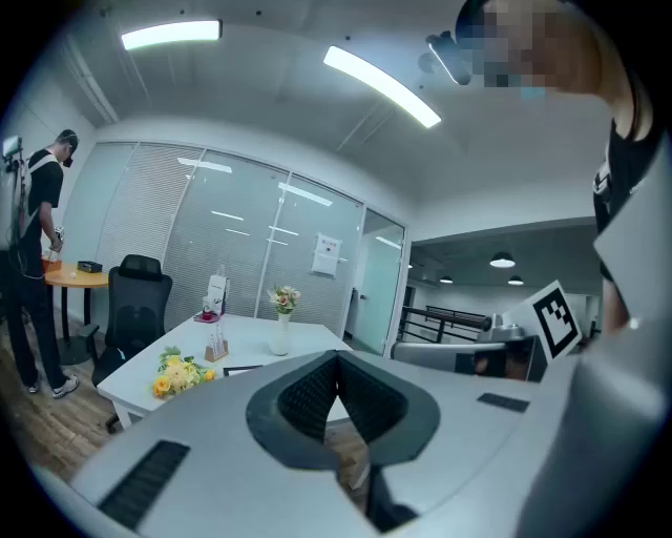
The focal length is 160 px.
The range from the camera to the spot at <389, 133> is 2.01 metres.
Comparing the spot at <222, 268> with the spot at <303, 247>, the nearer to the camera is the spot at <222, 268>.
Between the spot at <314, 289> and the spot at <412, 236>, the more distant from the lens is the spot at <412, 236>.
